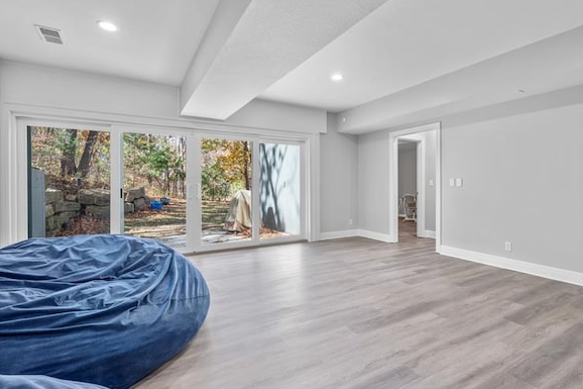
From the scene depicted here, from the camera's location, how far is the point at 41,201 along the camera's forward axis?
410 centimetres

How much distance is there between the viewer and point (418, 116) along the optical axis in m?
4.77

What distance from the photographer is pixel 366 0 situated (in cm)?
181

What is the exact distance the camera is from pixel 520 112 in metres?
3.72

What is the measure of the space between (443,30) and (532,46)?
1.15 metres

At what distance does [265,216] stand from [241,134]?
1656mm

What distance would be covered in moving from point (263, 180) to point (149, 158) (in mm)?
2016

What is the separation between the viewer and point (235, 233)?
5.49 m

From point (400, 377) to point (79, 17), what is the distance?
3.89 meters

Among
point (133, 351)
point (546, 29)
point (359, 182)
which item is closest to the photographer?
point (133, 351)

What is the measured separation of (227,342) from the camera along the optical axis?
224 cm

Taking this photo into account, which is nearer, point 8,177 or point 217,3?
point 217,3

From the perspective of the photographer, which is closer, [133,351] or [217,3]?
[133,351]

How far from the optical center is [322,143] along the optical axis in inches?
244

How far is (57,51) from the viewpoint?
342 centimetres

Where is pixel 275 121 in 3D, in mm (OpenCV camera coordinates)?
(-292, -1395, 5540)

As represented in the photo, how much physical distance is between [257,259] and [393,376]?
3054 mm

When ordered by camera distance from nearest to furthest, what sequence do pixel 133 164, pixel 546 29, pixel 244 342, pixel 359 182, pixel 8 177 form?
pixel 244 342 < pixel 546 29 < pixel 8 177 < pixel 133 164 < pixel 359 182

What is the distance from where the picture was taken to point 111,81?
4.25 m

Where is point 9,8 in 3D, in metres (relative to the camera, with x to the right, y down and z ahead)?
(-2.44, -1.62, 2.59)

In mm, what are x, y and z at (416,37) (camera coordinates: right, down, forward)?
(1286, -1614, 2901)

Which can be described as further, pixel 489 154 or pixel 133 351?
pixel 489 154

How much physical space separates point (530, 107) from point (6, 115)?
6.66m
